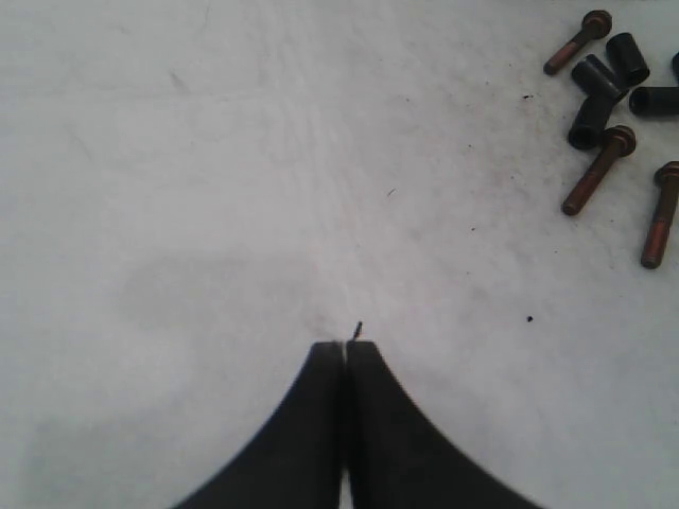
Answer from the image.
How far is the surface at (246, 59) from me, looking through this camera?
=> About 28.8 cm
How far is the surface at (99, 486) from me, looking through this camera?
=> About 17.6 cm
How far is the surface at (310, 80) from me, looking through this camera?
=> About 29.1 cm
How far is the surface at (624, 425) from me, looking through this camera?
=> About 22.9 cm
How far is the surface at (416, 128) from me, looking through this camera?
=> About 29.0 cm
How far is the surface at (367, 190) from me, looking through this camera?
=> About 26.1 cm
